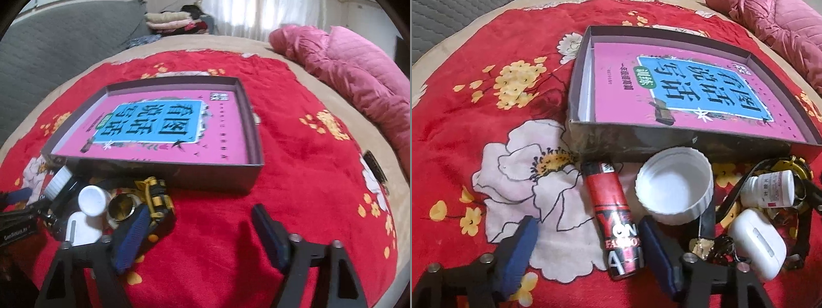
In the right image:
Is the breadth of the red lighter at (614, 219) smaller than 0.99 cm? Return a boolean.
false

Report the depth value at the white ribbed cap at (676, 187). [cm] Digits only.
11.1

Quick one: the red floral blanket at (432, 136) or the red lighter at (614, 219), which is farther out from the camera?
red floral blanket

